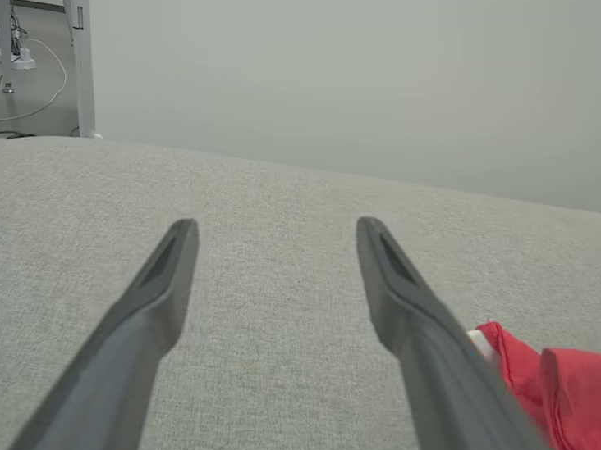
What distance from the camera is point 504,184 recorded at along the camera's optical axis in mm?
797

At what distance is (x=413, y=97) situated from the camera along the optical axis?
0.69m

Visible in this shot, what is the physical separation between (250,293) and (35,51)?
6.915 feet

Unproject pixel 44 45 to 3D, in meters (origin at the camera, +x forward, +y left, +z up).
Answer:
(1.845, 1.295, 0.914)

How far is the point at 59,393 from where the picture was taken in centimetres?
5.9

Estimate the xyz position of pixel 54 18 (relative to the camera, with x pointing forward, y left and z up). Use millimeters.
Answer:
(2310, 1562, 1321)

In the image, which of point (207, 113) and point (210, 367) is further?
point (207, 113)

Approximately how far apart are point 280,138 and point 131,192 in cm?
40.1

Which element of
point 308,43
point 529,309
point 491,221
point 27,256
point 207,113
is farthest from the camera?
point 207,113

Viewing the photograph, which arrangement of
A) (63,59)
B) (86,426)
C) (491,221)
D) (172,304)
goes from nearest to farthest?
(86,426) → (172,304) → (491,221) → (63,59)

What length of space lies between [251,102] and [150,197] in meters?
0.38

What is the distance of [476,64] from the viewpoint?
0.66m

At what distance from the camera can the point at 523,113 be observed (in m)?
0.72

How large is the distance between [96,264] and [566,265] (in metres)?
0.42

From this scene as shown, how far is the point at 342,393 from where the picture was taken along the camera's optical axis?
241mm

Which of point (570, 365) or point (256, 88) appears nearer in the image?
point (570, 365)

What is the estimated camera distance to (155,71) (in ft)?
2.09

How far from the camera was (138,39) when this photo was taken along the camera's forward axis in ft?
1.99

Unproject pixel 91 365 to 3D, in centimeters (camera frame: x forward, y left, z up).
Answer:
(6.3, 3.4, -2.3)

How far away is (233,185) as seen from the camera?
1.324ft

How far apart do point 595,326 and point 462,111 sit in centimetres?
46.3

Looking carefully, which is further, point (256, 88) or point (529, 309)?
point (256, 88)

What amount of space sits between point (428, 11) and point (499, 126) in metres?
0.25
